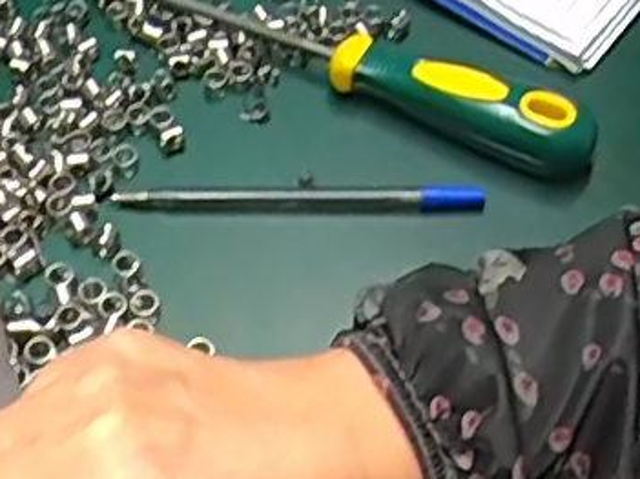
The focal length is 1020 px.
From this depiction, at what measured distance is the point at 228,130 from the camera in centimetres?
41.6

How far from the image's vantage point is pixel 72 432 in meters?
0.242

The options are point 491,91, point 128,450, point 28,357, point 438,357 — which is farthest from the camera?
point 491,91

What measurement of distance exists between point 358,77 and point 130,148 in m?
0.097

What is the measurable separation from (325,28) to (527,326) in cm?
20.0

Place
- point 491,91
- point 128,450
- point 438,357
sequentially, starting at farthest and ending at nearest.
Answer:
point 491,91 > point 438,357 > point 128,450

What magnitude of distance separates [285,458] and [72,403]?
5.5 cm

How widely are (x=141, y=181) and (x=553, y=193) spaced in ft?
0.532

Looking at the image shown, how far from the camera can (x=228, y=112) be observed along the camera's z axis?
422 mm

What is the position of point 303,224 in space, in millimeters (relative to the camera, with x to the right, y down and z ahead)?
(-6, -6, 392)

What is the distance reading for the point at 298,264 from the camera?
39.3 centimetres

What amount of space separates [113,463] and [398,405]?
8.0 centimetres

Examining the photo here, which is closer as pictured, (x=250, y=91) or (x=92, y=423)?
(x=92, y=423)

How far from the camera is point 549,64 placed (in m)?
0.439

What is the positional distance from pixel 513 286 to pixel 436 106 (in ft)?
0.395

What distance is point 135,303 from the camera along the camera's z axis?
0.360 meters

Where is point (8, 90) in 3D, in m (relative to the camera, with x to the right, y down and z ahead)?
(-0.131, -0.063, 0.420)

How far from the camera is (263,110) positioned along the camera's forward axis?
16.51 inches

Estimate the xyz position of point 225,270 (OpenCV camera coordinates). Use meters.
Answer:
(-0.037, 0.012, 0.392)

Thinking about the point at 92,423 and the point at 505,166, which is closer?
the point at 92,423

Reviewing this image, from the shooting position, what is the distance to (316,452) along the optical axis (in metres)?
0.265

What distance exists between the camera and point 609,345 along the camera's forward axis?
28.6 cm

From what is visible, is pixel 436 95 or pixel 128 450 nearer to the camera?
pixel 128 450
